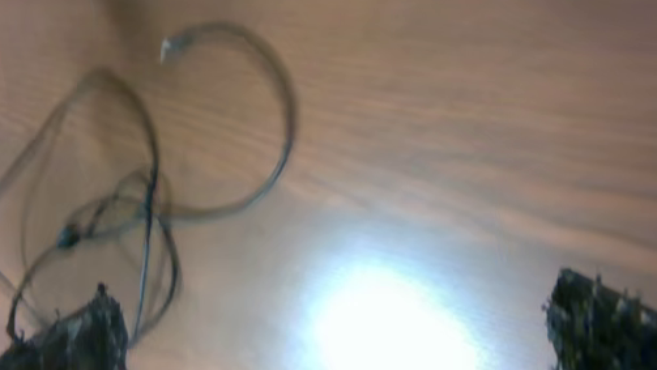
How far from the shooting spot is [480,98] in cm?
27.8

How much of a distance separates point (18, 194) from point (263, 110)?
0.342 m

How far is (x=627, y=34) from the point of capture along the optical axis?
243 mm

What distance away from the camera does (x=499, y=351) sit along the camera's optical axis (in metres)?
0.293

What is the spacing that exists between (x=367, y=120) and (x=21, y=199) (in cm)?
42.3

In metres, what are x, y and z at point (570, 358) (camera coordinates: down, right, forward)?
(0.033, 0.046, 0.081)

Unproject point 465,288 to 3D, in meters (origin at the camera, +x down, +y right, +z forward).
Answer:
(0.071, 0.095, 0.297)

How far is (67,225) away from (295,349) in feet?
0.942

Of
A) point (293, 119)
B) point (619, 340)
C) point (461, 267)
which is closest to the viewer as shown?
point (619, 340)

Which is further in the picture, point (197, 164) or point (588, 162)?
point (197, 164)

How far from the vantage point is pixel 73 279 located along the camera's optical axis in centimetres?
46.0

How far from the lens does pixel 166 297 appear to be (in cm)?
40.9

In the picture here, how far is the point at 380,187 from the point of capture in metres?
0.312

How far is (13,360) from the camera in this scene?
0.066 metres

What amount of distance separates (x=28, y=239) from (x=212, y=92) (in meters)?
0.310

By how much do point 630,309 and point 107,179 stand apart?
444 mm

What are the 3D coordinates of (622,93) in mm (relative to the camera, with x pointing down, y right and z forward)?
(-54, 174, 247)

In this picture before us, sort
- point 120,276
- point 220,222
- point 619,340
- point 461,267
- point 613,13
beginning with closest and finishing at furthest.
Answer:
point 619,340 < point 613,13 < point 461,267 < point 220,222 < point 120,276

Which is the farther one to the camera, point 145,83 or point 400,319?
point 145,83

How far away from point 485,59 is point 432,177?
3.35 inches

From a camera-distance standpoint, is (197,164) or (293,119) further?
(197,164)

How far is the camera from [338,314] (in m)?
0.338

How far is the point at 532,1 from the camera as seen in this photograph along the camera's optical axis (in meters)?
0.259
